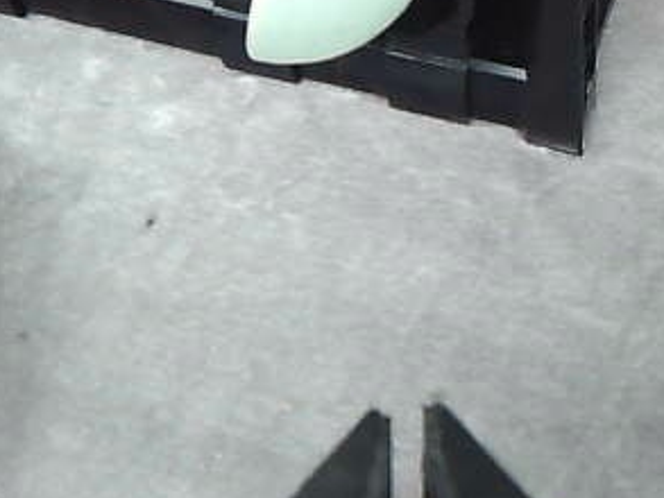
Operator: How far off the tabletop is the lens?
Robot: ~24.0 centimeters
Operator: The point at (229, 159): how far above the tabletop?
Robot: ~0.0 centimeters
